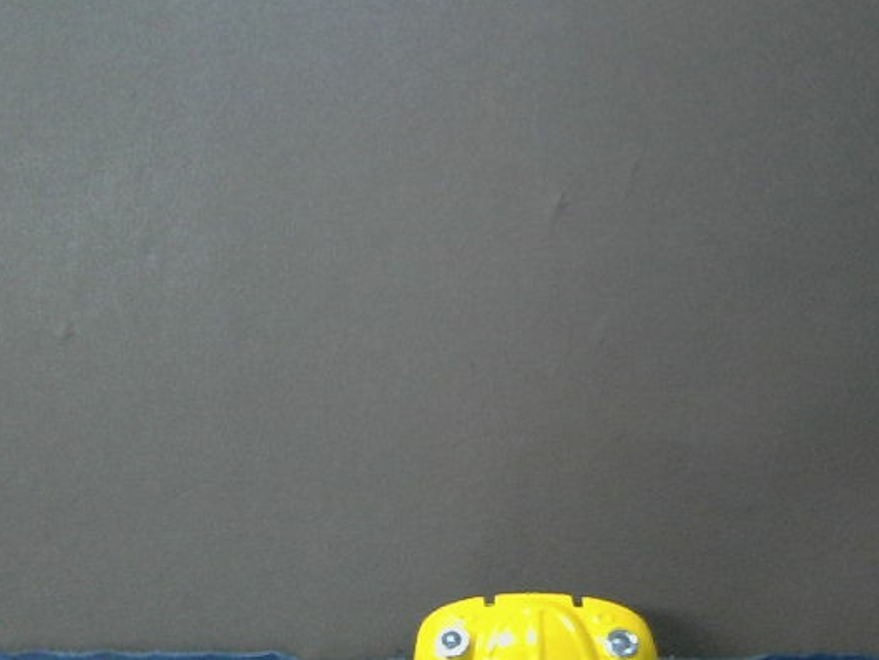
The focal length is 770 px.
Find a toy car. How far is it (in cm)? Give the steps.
Pixel: (534, 647)
Opposite edges: (414, 639), (653, 639)
Size in the image = 653 - 414 = 239 px
Physical size ~ 4.6 cm
Depth = focal length * physical size / size in the image = 770 * 4.6 / 239 = 14.8 cm
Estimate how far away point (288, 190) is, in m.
0.192
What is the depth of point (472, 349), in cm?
18.2
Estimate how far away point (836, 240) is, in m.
0.178
